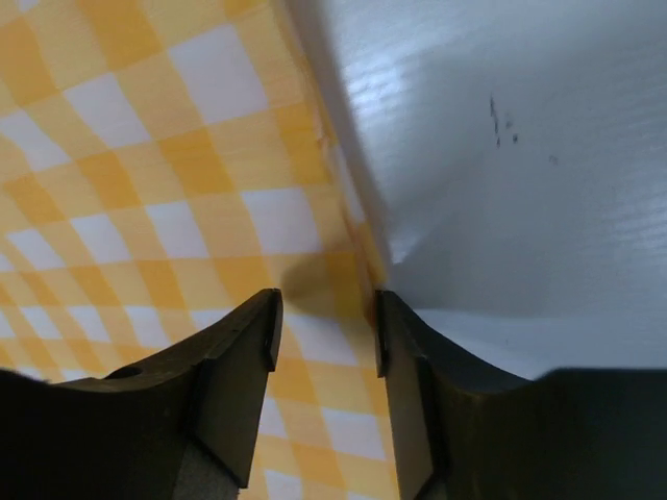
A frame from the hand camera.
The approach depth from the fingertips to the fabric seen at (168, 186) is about 33 millimetres.
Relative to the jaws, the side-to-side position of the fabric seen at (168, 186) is 59 millimetres to the left.
